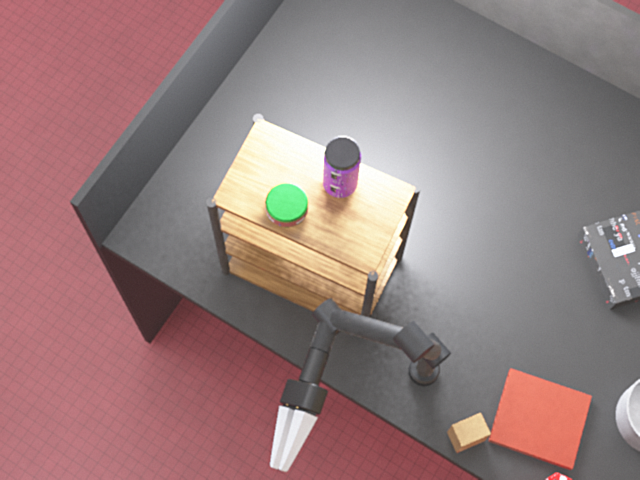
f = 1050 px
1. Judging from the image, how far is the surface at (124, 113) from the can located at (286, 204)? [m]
around 1.72 metres
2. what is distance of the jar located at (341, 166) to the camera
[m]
around 1.97 metres
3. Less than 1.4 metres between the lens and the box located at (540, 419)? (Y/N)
N
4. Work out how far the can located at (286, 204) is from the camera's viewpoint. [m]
around 2.05 metres
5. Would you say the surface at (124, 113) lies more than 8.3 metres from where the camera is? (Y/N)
N
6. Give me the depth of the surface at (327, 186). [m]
around 2.07 metres
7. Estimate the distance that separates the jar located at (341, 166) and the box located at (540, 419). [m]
around 0.80 metres
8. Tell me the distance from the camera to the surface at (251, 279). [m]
around 2.47 metres
